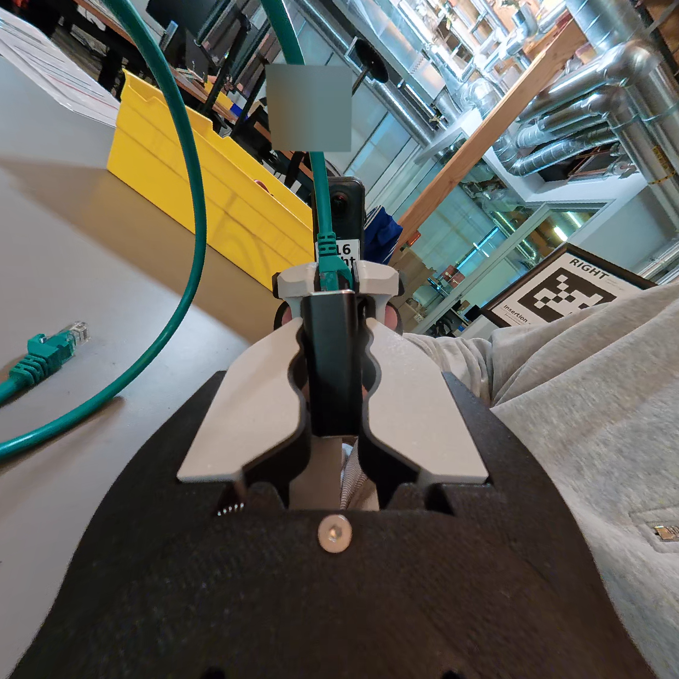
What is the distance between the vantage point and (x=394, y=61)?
163.88 inches

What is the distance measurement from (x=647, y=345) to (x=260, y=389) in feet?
1.051

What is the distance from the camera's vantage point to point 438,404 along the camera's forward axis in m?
0.080

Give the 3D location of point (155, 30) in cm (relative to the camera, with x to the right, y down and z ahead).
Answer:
(-294.3, -494.8, 456.3)

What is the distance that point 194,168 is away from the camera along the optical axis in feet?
0.387

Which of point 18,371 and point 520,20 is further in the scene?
point 520,20

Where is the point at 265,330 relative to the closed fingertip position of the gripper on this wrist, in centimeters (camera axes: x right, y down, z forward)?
(-7.9, 0.0, 16.5)

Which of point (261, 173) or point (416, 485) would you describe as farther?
point (261, 173)

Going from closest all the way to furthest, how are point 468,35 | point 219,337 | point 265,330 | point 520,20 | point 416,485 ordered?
1. point 416,485
2. point 219,337
3. point 265,330
4. point 520,20
5. point 468,35

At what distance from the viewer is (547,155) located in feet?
9.882

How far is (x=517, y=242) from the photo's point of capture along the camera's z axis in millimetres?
3653

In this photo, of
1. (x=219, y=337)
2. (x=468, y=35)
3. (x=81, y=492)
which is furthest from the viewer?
(x=468, y=35)

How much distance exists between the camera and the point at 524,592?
0.043 meters

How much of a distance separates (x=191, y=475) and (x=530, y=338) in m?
0.381

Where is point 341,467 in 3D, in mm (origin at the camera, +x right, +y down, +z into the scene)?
(1, 105, 234)

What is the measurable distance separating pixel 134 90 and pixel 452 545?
43.8 centimetres

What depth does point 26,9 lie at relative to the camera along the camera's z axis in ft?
5.863

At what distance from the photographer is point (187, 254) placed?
1.030 feet

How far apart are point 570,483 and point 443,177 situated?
2.923 metres

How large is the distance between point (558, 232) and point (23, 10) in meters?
5.250

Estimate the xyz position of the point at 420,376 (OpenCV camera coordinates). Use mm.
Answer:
(26, 12, 90)

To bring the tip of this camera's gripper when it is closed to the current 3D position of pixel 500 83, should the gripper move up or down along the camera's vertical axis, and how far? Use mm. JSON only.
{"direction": "up", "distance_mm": 2791}

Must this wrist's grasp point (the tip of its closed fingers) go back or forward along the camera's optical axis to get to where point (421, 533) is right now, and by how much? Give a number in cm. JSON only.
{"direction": "back", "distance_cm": 9.4}

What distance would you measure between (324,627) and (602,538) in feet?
0.746

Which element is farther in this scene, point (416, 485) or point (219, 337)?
point (219, 337)

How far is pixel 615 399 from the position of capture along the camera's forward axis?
0.761 feet

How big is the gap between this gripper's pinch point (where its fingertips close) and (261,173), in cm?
47.6
